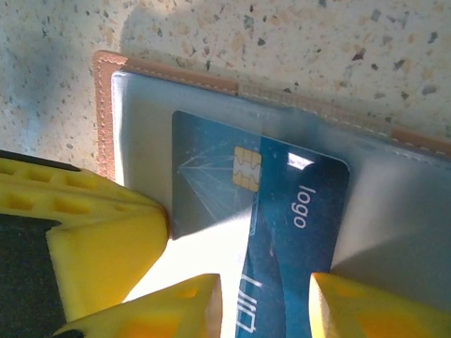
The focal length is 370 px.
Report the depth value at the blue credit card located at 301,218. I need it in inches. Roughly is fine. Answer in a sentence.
Its depth is about 4in.
